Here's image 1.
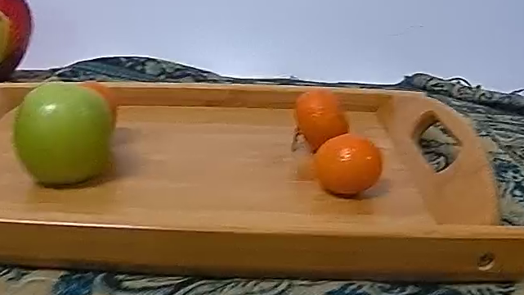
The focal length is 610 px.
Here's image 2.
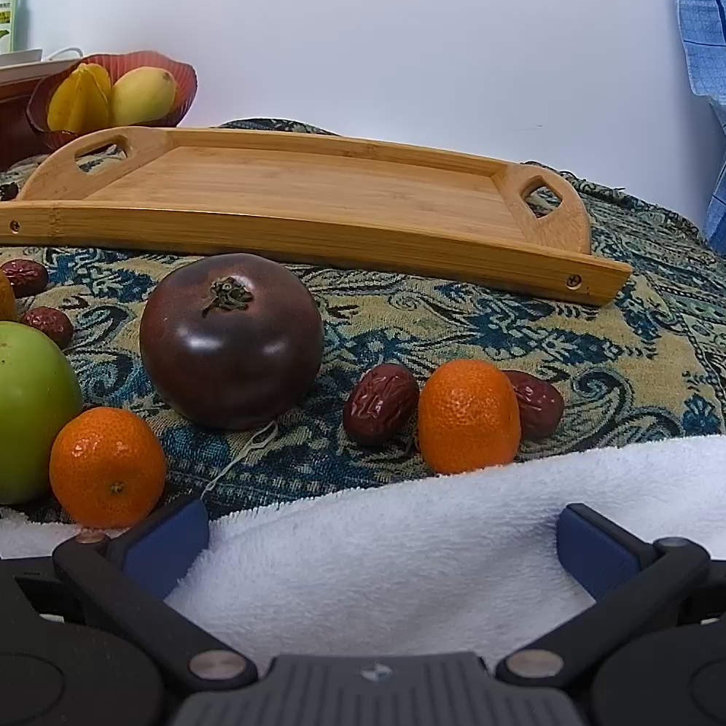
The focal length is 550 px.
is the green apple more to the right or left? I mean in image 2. left
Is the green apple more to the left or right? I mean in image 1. left
